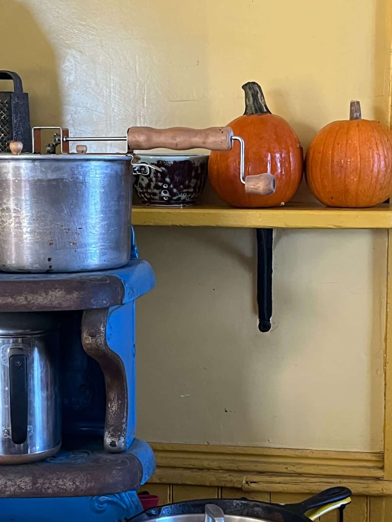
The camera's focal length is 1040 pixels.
Operator: Distance between point (311, 432) and the black metal shelf bracket @ (264, 276) please
A rough figure will do. Say it as you would aloud.
Robot: twenty-six centimetres
Operator: Which object, the wooden crank handle @ (179, 138) or the black metal shelf bracket, has more distance to the camera?
Robot: the black metal shelf bracket
Operator: Distance, the wooden crank handle @ (179, 138) to the large orange pumpkin @ (258, 155)? A rough figure will do. Say it as you would aloud.
Robot: nineteen centimetres
Operator: Estimate the distance between the camera and the speckled ceramic bowl. A rough figure will do. Say it as you would aloud.
Robot: one hundred fifty-two centimetres
